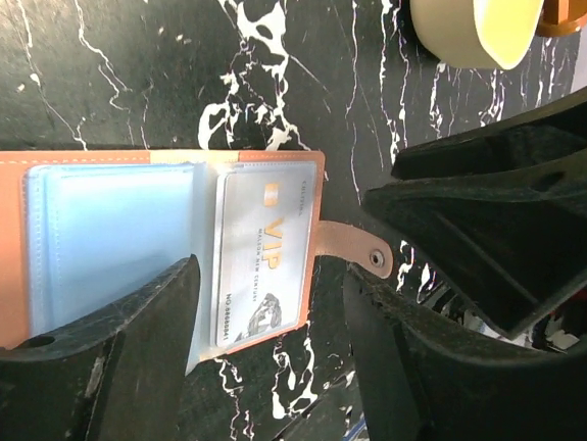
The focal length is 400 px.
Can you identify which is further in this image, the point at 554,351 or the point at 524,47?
the point at 554,351

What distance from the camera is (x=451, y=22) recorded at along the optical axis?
22.6 cm

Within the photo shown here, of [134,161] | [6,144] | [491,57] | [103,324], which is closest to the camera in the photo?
[103,324]

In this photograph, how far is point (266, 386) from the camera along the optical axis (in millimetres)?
242

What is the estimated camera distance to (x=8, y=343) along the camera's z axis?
0.411 feet

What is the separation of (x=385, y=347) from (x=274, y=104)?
0.132 meters

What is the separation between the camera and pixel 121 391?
0.252 feet

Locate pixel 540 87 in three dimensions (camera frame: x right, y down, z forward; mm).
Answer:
(269, -145, 444)

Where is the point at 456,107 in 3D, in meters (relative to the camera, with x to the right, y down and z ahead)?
(0.129, -0.089, 0.321)

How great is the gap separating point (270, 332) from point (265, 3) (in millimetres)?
162

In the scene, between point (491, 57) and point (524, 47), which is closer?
point (491, 57)

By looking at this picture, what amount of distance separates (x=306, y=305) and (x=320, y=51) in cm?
14.0

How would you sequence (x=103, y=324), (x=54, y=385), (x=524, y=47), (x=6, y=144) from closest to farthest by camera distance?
(x=54, y=385), (x=103, y=324), (x=6, y=144), (x=524, y=47)

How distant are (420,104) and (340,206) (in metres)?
0.100

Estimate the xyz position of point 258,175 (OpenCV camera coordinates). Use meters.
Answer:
(-0.016, -0.021, 0.183)

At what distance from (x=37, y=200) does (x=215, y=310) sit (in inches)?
3.64

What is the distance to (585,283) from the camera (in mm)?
127

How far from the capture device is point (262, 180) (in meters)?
0.185

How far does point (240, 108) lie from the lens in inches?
7.02

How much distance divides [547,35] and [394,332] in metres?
0.407

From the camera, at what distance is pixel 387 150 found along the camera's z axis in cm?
26.8

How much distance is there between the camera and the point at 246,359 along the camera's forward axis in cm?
22.3

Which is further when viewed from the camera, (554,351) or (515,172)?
(554,351)
